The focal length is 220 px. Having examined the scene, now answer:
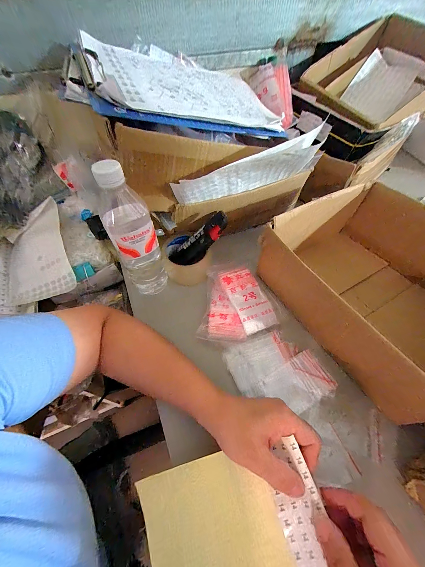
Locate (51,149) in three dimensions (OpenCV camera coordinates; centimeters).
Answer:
(-33.1, -27.5, 45.9)

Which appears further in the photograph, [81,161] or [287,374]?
[81,161]

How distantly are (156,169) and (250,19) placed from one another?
0.411m

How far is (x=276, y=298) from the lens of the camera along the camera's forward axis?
0.399 meters

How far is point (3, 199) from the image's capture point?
459 mm

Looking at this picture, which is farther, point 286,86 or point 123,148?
point 286,86

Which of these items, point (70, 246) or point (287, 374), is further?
point (70, 246)

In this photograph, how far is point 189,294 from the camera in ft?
1.314

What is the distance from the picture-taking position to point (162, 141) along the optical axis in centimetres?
28.7

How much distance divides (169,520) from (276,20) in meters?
0.844

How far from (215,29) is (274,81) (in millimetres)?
150

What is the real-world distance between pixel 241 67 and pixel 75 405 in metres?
1.026

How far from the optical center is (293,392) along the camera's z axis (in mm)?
316

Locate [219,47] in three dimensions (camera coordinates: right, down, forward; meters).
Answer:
(0.015, -0.485, 0.458)

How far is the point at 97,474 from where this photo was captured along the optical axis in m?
0.372

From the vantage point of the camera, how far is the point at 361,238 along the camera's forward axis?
1.528ft

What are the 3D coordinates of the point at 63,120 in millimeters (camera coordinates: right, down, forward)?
(-301, -330, 451)

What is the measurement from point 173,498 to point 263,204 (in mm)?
476

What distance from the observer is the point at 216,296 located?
0.385 metres

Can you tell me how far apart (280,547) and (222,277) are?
1.075 ft

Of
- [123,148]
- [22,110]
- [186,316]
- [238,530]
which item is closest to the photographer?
[238,530]

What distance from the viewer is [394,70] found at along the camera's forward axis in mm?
535

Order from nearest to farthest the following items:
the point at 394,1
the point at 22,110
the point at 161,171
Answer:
the point at 161,171
the point at 22,110
the point at 394,1
